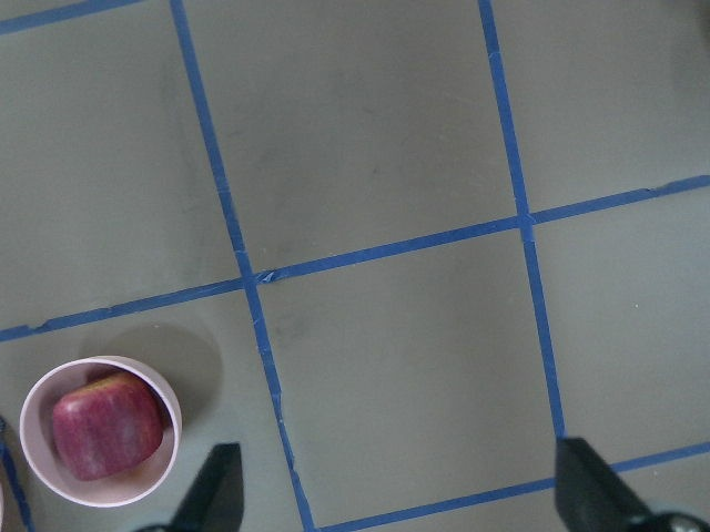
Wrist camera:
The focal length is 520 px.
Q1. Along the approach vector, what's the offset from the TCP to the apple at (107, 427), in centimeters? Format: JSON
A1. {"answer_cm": 20.5}

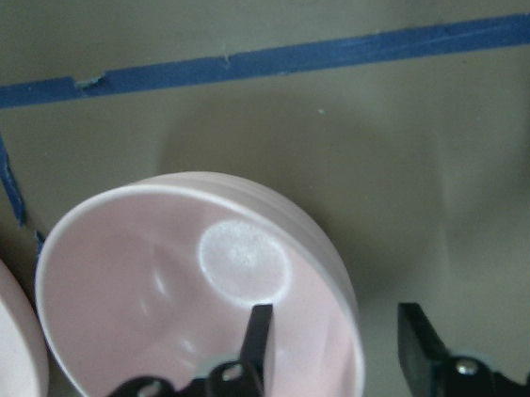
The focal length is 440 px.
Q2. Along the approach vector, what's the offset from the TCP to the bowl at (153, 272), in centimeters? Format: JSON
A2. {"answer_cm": 3.3}

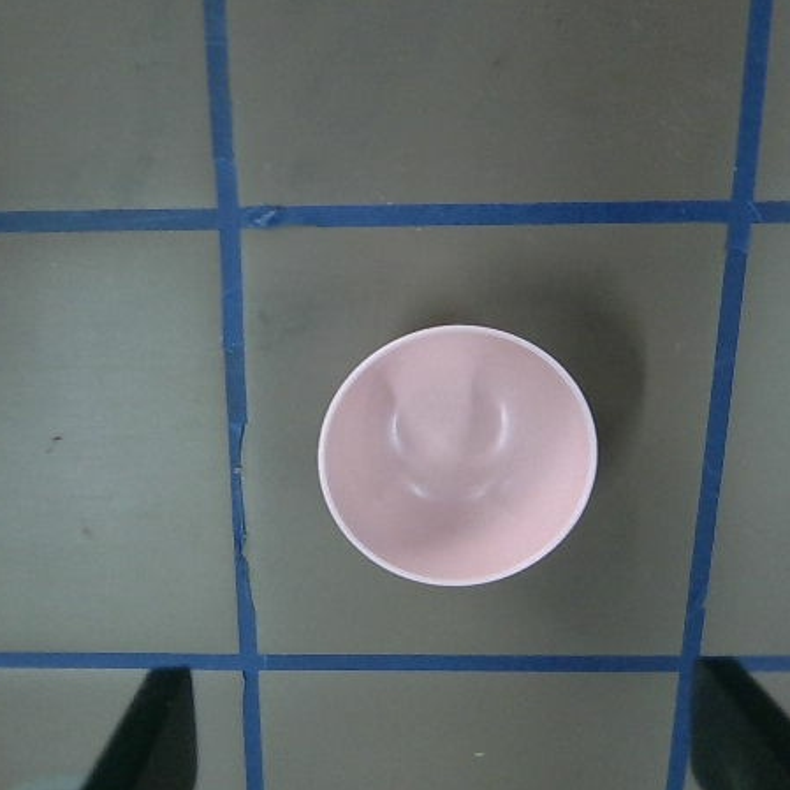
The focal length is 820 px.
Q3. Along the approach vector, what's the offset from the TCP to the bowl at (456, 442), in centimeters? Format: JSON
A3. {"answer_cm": 24.1}

